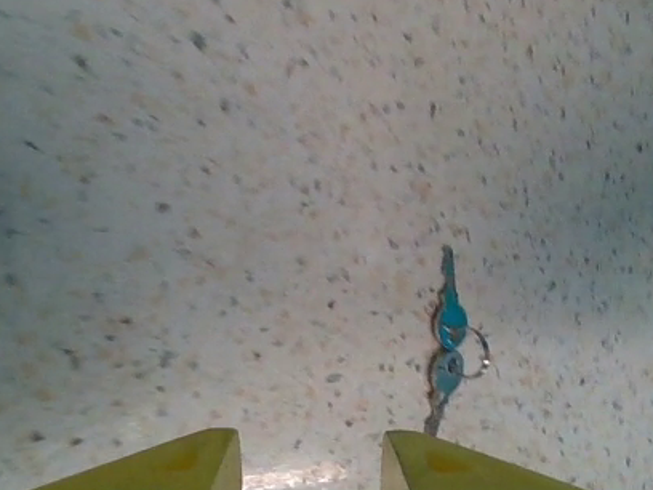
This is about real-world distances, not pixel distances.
Question: What distance separates the spot at pixel (252,305) from the spot at pixel (20,378)? Tell me briefly.
Answer: Close to 55 mm.

Question: What depth would a depth sensor at the camera report for the spot at pixel (520,477)? Tell me briefly.
Answer: Close to 75 mm.

Question: Is the spot at pixel (252,305) or is the spot at pixel (605,42) the farther one from the camera? Answer in a sentence.
Answer: The spot at pixel (605,42) is more distant.

Question: closer one? the spot at pixel (31,180) / the spot at pixel (538,314)
Answer in a sentence.
Answer: The spot at pixel (31,180) is closer to the camera.

Question: At what distance from the camera does the spot at pixel (344,220) appear? Answer in a sentence.
Answer: The depth is 169 mm.

